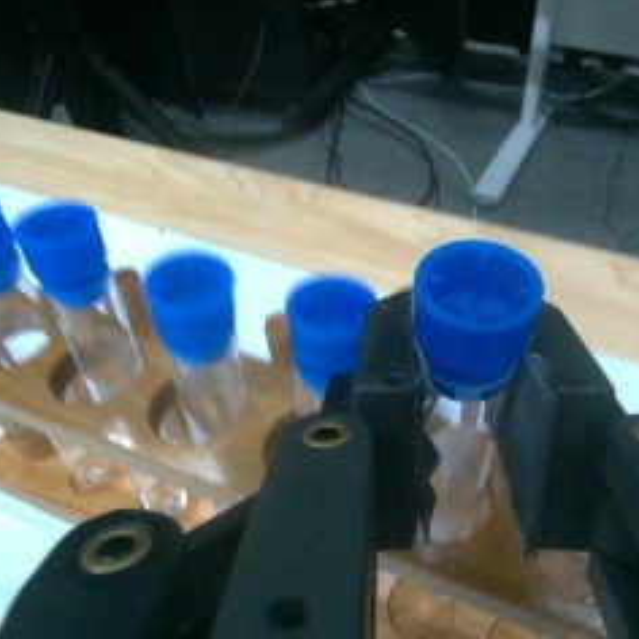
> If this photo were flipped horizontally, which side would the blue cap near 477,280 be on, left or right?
left
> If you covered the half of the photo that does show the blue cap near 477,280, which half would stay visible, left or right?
left
